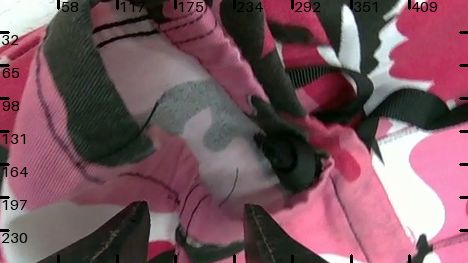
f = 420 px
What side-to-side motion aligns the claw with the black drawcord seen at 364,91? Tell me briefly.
Probably 6.8 cm to the right.
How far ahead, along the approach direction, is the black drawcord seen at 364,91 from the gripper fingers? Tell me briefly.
Around 4.9 cm forward.
